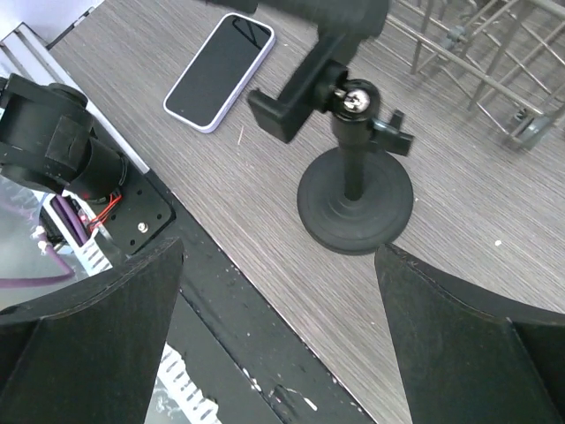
Operator check: the black base rail near (221, 336) left or right of TCP? Format: JSON
=> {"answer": "left"}
What's the horizontal offset of the black phone stand near (355, 208) from the tool tip in this view (m)? Format: JSON Positive means right.
=> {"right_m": 0.069}
Along the gripper's forward direction, how far do the fingertips have left to the black phone stand near (355, 208) (m)? Format: JSON
=> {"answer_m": 0.128}
